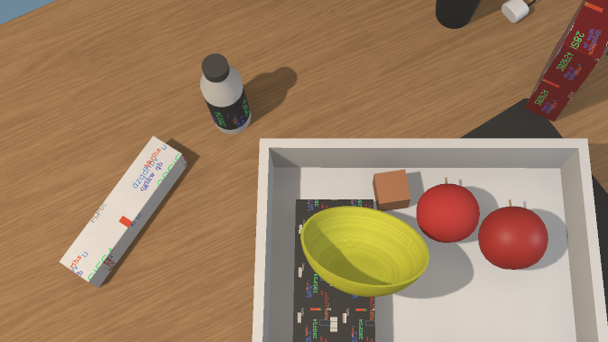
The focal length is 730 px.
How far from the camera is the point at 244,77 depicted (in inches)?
38.49

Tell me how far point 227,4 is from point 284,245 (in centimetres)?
35.2

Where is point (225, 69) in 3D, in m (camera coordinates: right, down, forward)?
(-0.088, -0.114, 0.819)

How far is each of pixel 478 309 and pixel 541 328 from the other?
0.244 ft

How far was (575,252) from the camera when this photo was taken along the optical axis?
0.853m

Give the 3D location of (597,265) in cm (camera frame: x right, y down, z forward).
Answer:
(32.1, 10.4, 80.4)

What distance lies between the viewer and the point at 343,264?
0.820m

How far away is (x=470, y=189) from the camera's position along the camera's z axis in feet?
2.992

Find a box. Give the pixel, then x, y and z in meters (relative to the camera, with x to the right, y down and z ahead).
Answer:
(578,48), at (0.291, -0.130, 0.782)

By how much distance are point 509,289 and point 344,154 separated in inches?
9.94

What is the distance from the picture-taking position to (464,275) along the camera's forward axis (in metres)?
0.878

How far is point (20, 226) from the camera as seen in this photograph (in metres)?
0.924

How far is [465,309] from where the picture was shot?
0.865 metres

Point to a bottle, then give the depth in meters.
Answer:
(225, 95), 0.849 meters

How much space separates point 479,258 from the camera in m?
0.884

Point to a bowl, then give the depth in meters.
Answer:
(363,250), 0.847 meters
